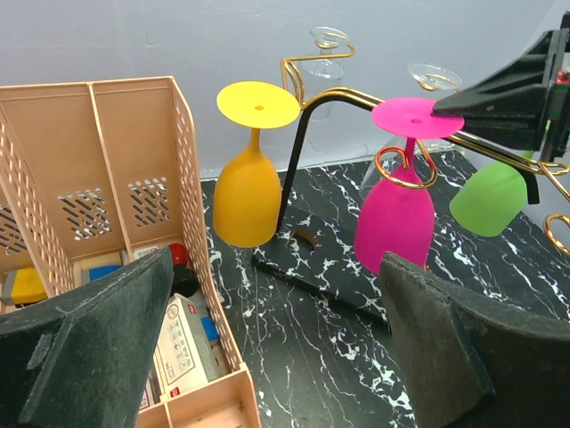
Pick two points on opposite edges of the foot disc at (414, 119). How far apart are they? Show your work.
Actual span ≈ 7.5 cm
Edge pixels: (372, 119), (462, 119)
Apparent span = 462 - 372 = 90 px
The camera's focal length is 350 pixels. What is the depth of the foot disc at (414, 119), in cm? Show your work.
Depth = focal length × actual span / apparent span = 350 × 7.5 / 90 = 29.2 cm
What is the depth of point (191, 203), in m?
0.414
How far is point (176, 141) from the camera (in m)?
0.413
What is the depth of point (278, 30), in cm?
56.1
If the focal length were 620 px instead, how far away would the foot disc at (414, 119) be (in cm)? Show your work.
Depth = focal length × actual span / apparent span = 620 × 7.5 / 90 = 51.7 cm
